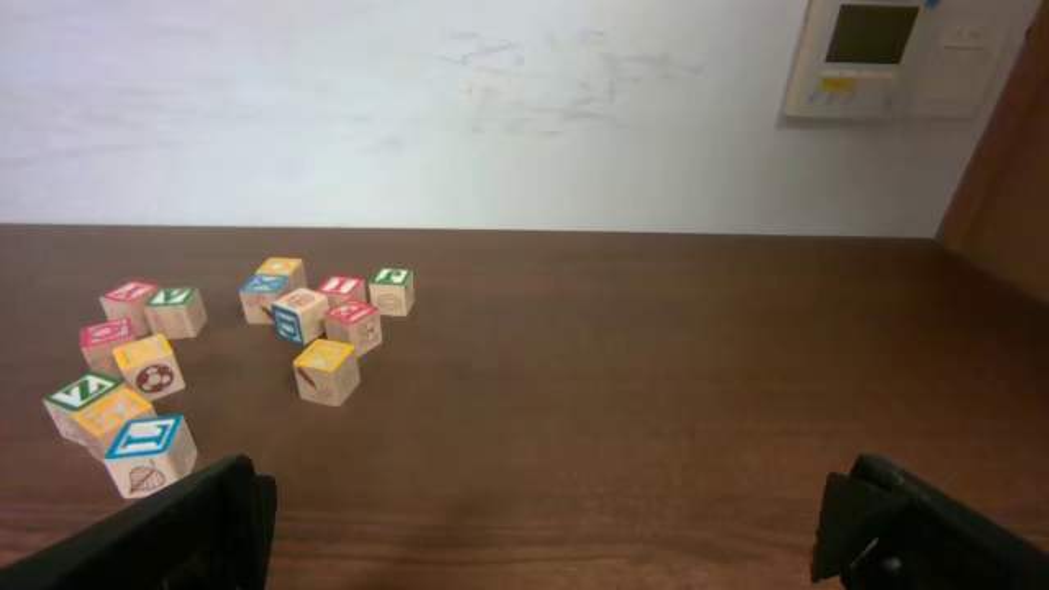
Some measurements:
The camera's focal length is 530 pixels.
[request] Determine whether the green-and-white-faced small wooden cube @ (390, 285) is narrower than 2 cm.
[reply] no
